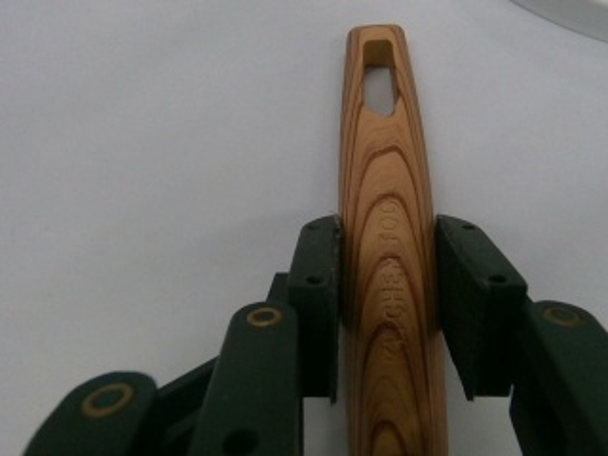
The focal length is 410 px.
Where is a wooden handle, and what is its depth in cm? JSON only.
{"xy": [396, 384], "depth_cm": 8.0}
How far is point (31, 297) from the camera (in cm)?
11.2
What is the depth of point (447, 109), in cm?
11.9
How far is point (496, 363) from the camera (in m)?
0.074
